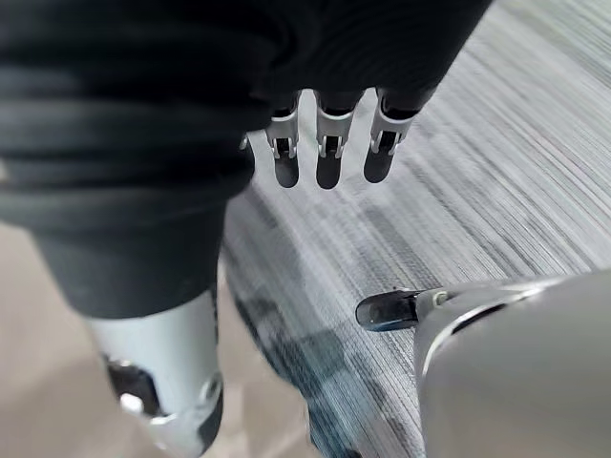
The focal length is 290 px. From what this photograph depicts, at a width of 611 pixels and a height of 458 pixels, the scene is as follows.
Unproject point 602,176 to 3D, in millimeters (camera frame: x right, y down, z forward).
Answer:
(536, -113, 497)

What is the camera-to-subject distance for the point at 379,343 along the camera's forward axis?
0.52 m

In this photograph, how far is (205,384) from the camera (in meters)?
0.08

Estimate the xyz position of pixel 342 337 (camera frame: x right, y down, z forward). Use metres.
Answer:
(0.083, 0.181, 0.538)

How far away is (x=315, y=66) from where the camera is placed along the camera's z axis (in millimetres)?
66

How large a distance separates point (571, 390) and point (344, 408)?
0.42 meters

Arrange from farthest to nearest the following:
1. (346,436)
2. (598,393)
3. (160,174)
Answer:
(346,436)
(598,393)
(160,174)

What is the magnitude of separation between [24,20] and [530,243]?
2.109 ft

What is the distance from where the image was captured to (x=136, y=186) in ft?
0.18

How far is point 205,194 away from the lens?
0.208 ft

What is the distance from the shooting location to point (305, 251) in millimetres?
589

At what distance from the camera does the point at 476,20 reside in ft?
0.21

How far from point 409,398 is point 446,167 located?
0.43 m

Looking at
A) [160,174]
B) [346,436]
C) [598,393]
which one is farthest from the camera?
[346,436]

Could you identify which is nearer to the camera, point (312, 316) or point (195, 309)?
point (195, 309)

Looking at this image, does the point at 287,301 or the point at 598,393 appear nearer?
the point at 598,393

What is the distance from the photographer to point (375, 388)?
1.663 ft

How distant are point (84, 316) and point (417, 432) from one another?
568 millimetres

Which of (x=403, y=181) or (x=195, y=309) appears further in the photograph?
(x=403, y=181)

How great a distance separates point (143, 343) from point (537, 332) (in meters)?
0.22

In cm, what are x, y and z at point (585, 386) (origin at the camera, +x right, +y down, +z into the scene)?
(15.6, 8.0, 15.2)

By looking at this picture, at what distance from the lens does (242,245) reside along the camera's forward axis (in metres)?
0.62

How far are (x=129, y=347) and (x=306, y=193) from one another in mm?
562
